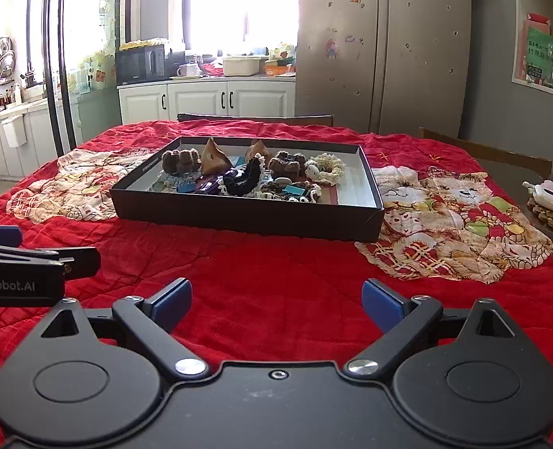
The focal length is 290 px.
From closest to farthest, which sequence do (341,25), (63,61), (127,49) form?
1. (341,25)
2. (63,61)
3. (127,49)

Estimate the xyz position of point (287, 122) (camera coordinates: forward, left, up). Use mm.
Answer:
(782, -30, 282)

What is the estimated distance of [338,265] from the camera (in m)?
0.28

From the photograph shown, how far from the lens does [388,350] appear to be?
63mm

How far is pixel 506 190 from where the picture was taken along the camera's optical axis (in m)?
0.46

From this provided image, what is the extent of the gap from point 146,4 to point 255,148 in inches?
94.88

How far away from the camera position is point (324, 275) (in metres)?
0.27

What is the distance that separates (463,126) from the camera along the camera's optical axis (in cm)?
135.7

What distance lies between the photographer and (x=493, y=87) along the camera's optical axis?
1.02m

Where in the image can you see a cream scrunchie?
(326, 168)

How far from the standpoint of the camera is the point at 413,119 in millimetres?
1338

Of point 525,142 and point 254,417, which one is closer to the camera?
point 254,417

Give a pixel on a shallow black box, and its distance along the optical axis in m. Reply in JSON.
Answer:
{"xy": [249, 220], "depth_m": 0.311}

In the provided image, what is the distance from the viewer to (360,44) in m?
1.19

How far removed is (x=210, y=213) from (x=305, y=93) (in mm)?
1265

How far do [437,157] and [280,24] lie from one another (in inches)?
76.06

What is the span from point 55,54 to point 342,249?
2054 mm

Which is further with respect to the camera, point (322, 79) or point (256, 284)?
point (322, 79)

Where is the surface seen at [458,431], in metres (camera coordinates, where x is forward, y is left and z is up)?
(0.034, -0.031, -0.036)
